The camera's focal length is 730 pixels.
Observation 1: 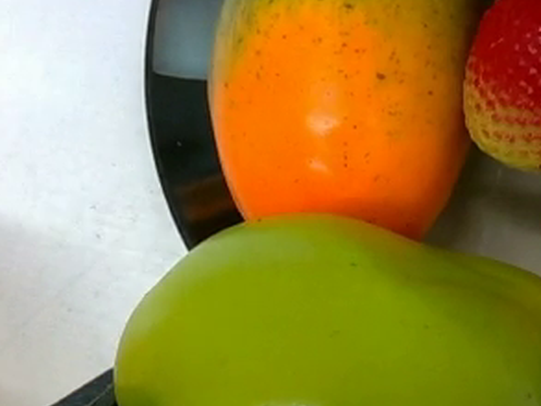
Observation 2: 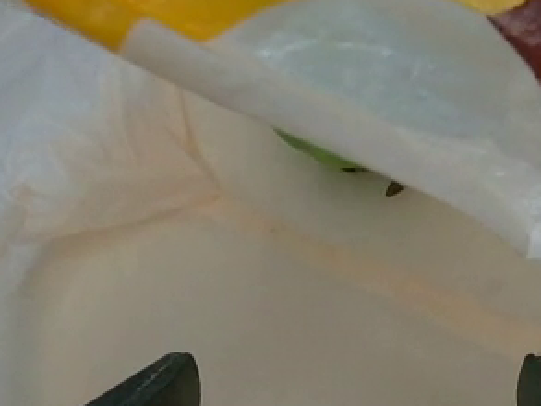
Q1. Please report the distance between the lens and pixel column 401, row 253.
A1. ~9.5 in

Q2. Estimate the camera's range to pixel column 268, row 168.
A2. ~11.3 in

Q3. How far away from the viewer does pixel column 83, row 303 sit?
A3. ~11.7 in

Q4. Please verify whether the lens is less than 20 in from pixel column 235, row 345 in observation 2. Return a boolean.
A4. true

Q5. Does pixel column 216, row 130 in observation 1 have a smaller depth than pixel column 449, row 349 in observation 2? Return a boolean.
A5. true

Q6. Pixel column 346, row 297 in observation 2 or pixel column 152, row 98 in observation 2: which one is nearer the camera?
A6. pixel column 346, row 297 in observation 2

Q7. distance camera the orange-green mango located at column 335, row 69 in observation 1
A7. ~5.4 in

